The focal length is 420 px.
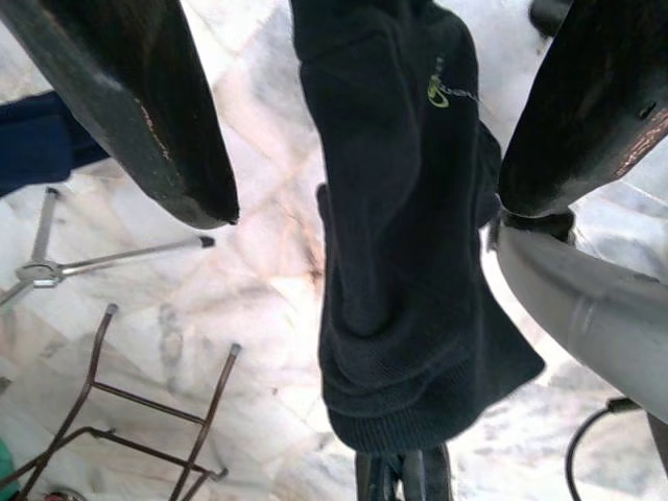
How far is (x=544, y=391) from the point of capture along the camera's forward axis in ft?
3.578

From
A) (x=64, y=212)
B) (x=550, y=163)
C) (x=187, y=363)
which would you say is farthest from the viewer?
(x=187, y=363)

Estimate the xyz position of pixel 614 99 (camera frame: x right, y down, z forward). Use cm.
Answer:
(4.2, -2.3, 6.2)

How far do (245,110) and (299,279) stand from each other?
0.424 meters

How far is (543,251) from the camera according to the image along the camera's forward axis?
39.0 cm

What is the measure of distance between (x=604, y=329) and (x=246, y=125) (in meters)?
0.810

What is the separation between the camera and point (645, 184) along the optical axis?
2.693 ft

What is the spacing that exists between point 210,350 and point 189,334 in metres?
0.077

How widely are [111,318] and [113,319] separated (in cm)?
5.2

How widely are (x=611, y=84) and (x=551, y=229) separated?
43.5 cm

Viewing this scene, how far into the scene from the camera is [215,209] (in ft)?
0.277

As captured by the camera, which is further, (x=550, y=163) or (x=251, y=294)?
(x=251, y=294)

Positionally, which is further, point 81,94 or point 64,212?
point 64,212

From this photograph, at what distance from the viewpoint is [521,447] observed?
46.74 inches

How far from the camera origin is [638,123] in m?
0.062

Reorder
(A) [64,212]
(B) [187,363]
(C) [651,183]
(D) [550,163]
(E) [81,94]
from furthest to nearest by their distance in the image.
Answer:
(B) [187,363], (A) [64,212], (C) [651,183], (D) [550,163], (E) [81,94]

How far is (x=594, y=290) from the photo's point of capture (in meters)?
0.307

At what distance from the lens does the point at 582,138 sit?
70mm

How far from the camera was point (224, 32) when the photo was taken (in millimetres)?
840

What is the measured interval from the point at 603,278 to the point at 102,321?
1.246 metres

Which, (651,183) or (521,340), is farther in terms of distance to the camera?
(651,183)

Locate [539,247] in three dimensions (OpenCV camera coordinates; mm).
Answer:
(195, -8, 399)

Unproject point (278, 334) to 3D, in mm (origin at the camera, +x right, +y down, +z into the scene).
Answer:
(-161, 220, 1170)
